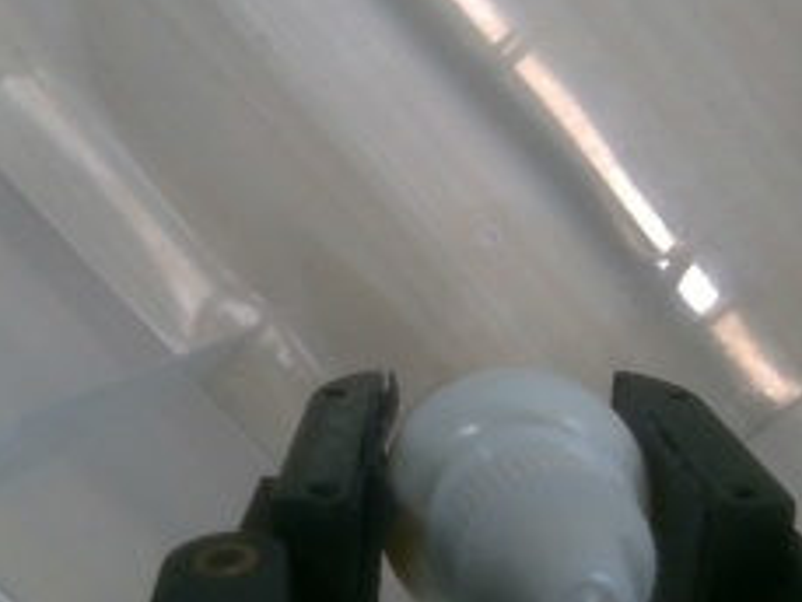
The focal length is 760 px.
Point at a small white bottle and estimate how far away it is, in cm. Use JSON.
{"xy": [527, 523], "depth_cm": 7.2}
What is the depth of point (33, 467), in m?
0.177
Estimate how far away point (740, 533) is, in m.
0.073
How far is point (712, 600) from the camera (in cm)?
7.5
